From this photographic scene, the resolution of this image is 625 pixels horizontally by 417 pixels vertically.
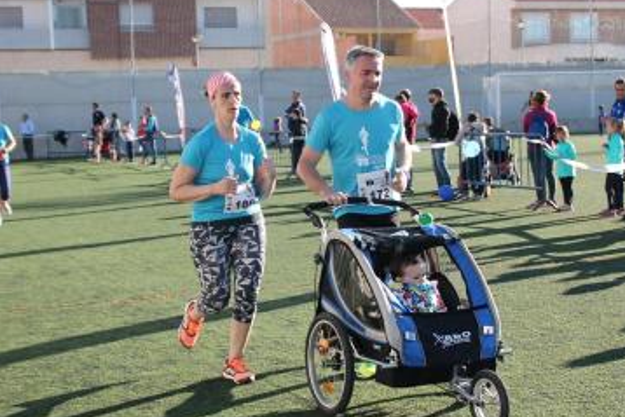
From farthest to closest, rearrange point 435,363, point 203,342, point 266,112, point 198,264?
point 266,112
point 203,342
point 198,264
point 435,363

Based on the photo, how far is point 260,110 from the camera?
42038mm

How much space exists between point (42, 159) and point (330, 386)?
34581 mm

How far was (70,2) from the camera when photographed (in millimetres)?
47807

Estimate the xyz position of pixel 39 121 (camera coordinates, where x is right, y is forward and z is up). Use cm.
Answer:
(-1005, 4084, 321)

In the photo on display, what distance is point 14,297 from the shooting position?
35.5ft

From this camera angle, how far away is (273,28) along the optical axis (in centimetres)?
6046

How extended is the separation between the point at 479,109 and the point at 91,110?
15.5m

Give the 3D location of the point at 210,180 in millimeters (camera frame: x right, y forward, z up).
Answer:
(-642, 6951, 175)

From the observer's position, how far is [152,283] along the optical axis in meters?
11.4

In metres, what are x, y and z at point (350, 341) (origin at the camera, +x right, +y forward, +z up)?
(0.21, 6.10, -0.74)

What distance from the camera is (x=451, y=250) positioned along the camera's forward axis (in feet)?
20.2

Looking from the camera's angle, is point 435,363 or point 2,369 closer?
point 435,363

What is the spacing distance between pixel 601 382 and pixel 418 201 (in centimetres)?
1345

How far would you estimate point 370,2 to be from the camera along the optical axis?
5814cm

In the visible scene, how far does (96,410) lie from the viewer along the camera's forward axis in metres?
6.56

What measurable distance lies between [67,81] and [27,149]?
3273 millimetres

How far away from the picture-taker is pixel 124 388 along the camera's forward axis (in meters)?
7.08

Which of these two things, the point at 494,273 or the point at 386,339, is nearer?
the point at 386,339

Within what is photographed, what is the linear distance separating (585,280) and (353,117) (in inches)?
186

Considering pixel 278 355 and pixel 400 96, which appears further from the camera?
pixel 400 96

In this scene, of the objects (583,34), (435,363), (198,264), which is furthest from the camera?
(583,34)

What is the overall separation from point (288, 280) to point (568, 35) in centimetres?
4240
